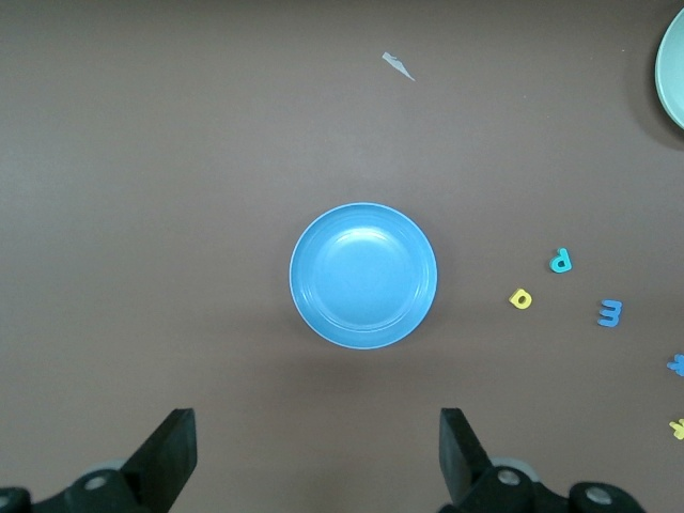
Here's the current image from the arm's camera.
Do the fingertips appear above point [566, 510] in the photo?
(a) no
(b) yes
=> (b) yes
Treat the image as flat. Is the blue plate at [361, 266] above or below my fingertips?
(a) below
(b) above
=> (b) above
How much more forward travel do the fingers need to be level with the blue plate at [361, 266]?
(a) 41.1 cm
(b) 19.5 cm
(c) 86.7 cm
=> (a) 41.1 cm
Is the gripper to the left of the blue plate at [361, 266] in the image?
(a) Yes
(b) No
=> (a) Yes
